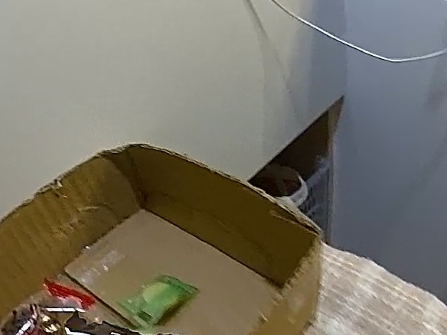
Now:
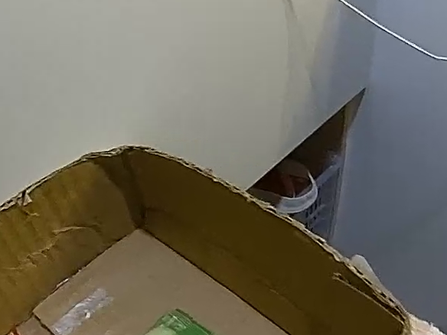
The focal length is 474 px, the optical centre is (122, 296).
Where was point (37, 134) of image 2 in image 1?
[62, 142]
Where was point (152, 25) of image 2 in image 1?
[145, 55]
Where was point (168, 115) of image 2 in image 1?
[163, 126]
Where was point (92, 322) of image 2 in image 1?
[109, 274]
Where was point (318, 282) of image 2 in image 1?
[263, 221]
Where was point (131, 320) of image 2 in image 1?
[137, 274]
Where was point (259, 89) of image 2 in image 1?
[240, 101]
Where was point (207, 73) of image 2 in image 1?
[192, 90]
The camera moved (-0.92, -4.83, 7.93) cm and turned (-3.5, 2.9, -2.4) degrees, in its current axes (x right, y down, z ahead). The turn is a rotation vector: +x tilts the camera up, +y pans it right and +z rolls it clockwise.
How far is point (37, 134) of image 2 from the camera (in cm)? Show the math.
Same point in image 1: (62, 142)
Lens distortion: too large to triangulate
Depth: about 26.3 cm
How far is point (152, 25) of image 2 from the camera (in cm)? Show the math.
Same point in image 1: (145, 55)
Lens distortion: too large to triangulate
Depth: about 26.8 cm
